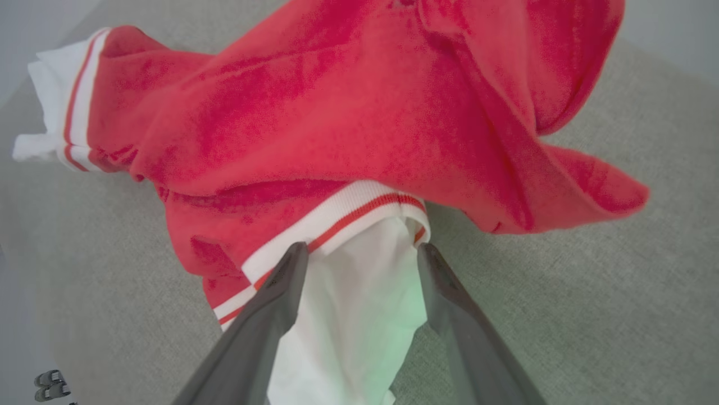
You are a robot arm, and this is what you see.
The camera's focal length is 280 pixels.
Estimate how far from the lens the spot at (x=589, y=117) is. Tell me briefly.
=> About 186 mm.
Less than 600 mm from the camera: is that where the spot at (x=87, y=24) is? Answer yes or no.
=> yes
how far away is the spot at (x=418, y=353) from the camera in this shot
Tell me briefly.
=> The depth is 148 mm.
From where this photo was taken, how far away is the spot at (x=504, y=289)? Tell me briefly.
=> About 153 mm.
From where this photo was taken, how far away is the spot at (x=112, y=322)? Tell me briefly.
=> That's 182 mm.
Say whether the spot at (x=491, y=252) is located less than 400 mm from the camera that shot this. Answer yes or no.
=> yes
